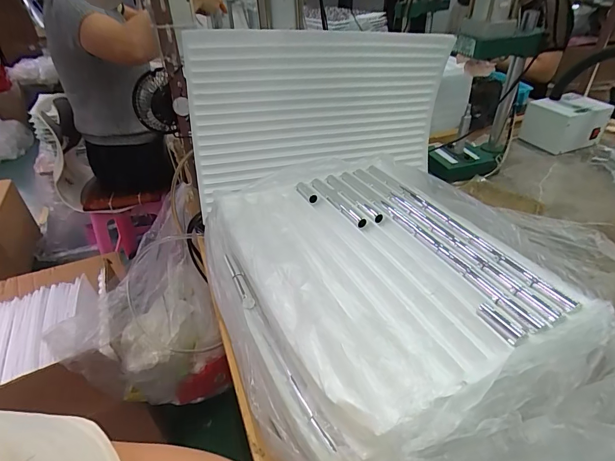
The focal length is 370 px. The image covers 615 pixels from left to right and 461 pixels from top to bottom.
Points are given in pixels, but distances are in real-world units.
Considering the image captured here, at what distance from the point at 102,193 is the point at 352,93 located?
4.011ft

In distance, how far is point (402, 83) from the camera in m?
0.72

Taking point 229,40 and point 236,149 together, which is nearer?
point 229,40

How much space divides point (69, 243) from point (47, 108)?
0.69 meters

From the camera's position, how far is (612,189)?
82.0cm

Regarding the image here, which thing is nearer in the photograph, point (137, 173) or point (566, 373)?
point (566, 373)

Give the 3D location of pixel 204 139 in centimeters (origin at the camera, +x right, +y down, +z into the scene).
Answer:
(-17.9, -15.8, 64.2)

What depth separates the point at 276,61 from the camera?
1.995ft

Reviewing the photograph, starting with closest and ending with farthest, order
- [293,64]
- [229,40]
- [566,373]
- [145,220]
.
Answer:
1. [566,373]
2. [229,40]
3. [293,64]
4. [145,220]

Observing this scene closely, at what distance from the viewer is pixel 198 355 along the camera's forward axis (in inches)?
34.86

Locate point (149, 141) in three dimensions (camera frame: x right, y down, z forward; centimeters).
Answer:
(-50.9, -28.7, 119.5)

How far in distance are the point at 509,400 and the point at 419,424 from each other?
10.0 cm

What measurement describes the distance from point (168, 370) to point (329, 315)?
57.6 centimetres

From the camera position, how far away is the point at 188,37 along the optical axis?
1.791 ft

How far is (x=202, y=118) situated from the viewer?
620 millimetres

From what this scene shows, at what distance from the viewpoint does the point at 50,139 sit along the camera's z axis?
1.51 metres

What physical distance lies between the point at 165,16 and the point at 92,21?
0.33 m

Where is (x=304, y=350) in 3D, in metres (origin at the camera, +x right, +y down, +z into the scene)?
(-0.003, 0.116, 0.358)

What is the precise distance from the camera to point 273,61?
608 millimetres

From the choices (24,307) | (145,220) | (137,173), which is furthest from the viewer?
(145,220)

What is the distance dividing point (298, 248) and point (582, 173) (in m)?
0.79

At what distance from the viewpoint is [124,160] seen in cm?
124.8

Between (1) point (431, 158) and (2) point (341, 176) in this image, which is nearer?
(2) point (341, 176)
